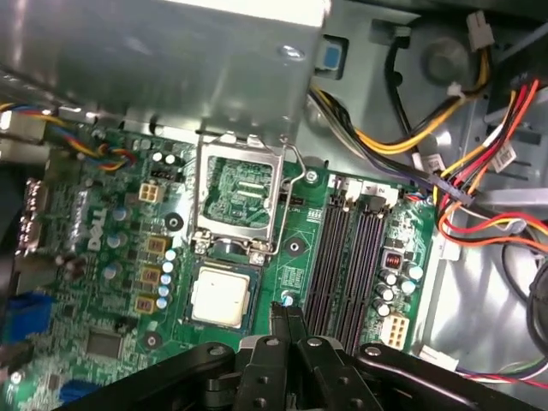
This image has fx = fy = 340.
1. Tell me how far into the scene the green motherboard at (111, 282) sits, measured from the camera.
20.9 cm
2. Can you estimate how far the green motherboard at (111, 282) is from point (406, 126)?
20.6 cm
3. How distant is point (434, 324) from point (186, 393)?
18.5 cm
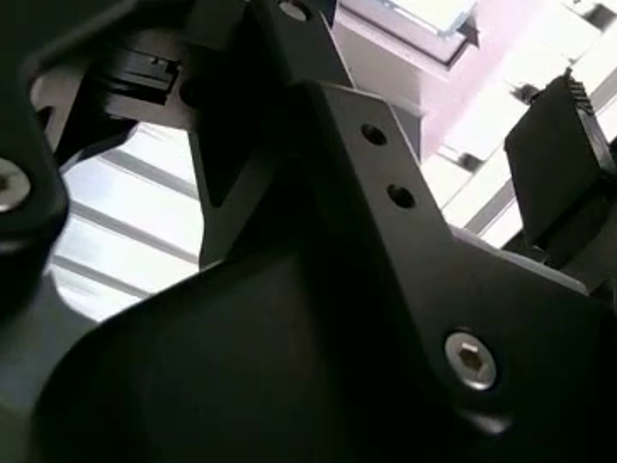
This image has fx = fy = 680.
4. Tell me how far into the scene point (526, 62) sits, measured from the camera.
24.1 cm
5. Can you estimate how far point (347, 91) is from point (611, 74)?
18.3 cm
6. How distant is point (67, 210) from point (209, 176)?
4.8 cm
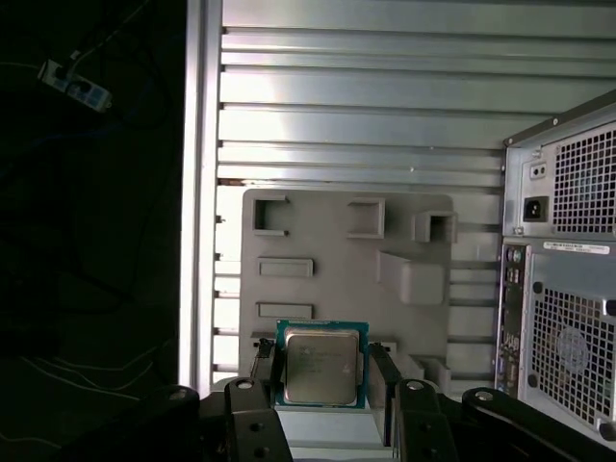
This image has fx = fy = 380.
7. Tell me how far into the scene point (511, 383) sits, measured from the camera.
35.9 cm
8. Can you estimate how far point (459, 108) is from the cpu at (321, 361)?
34.3 cm
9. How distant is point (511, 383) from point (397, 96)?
30.6 cm
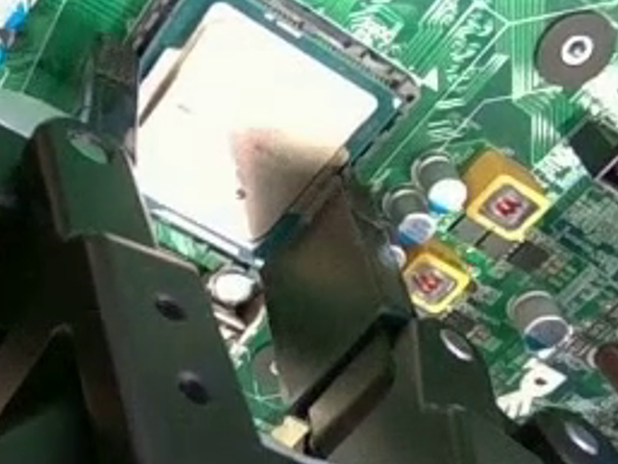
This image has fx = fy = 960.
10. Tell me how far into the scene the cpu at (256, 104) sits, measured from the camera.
14.6 cm
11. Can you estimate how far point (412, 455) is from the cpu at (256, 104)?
6.1 cm
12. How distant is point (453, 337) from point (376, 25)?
4.8 cm
